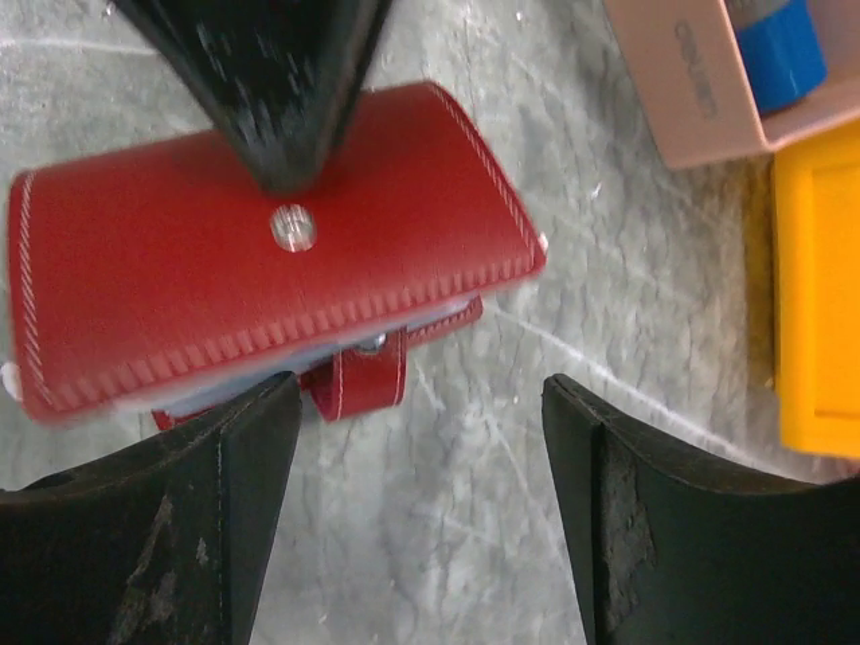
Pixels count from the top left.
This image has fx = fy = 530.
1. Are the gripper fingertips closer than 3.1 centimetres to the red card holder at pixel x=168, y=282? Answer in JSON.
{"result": false}
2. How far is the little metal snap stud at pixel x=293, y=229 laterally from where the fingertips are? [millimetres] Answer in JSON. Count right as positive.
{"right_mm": -27}
